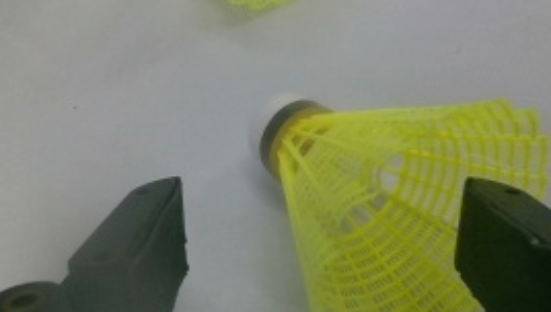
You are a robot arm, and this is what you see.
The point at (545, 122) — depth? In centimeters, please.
14.4 cm

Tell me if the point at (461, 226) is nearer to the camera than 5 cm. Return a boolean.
false

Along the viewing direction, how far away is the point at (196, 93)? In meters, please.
0.184 m

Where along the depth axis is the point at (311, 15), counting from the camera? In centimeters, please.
20.1 cm

